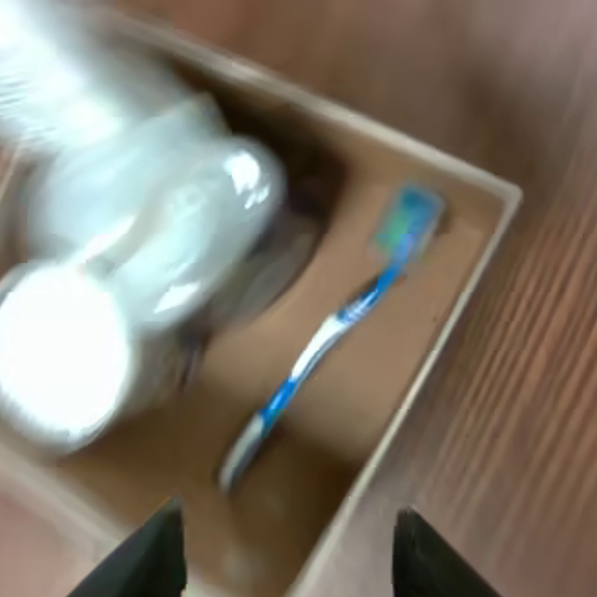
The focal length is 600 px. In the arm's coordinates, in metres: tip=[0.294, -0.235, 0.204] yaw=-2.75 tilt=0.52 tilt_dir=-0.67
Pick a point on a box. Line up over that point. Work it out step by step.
Box: pixel (263, 532)
Going straight down, the gripper lands at: (403, 397)
Error right in the image ≈ -0.075 m
Error up in the image ≈ -0.077 m
Image right, in the arm's axes = (cos(yaw), sin(yaw)) = (cos(-2.75), sin(-2.75)) = (-0.924, -0.382)
Image up, in the arm's axes = (-sin(yaw), cos(yaw)) = (0.382, -0.924)
Move = error right × image right + error up × image up = -0.075 × (-0.924, -0.382) + (-0.077) × (0.382, -0.924) = (0.040, 0.100) m
Goal = tip + move = (0.294, -0.235) + (0.040, 0.100) = (0.334, -0.135) m
Distance to move = √(0.040² + 0.100²) = 0.108 m
Lined up already (within 0.02 m)? 0.108 ≥ 0.02, so no
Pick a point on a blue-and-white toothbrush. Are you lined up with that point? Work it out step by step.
Blue-and-white toothbrush: pixel (413, 216)
Going straight down, the gripper lands at: (403, 397)
Error right in the image ≈ 0.004 m
Error up in the image ≈ 0.089 m
Image right, in the arm's axes = (cos(yaw), sin(yaw)) = (cos(-2.75), sin(-2.75)) = (-0.924, -0.382)
Image up, in the arm's axes = (-sin(yaw), cos(yaw)) = (0.382, -0.924)
Move = error right × image right + error up × image up = 0.004 × (-0.924, -0.382) + 0.089 × (0.382, -0.924) = (0.030, -0.084) m
Goal = tip + move = (0.294, -0.235) + (0.030, -0.084) = (0.324, -0.319) m
Distance to move = √(0.030² + (-0.084)²) = 0.089 m
Lined up (within 0.02 m)? 0.089 ≥ 0.02, so no
